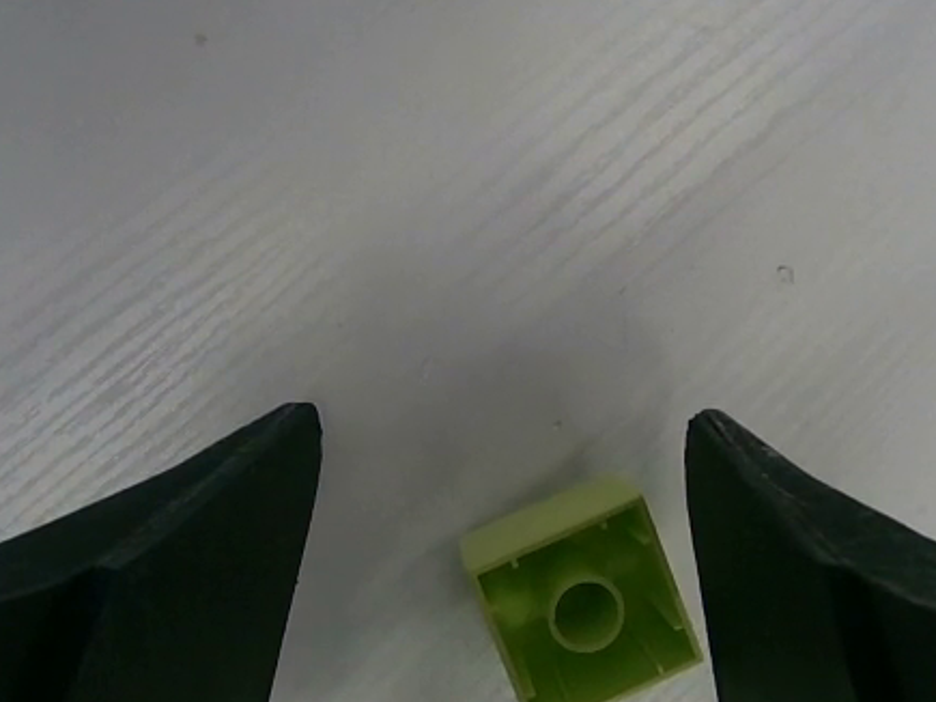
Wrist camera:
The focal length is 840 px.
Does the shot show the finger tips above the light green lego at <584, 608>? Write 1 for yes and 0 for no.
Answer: 1
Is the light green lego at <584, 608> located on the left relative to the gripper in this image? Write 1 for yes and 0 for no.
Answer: 0
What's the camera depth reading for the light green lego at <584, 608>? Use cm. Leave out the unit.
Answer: 14.0
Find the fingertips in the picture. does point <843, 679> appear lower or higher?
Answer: lower
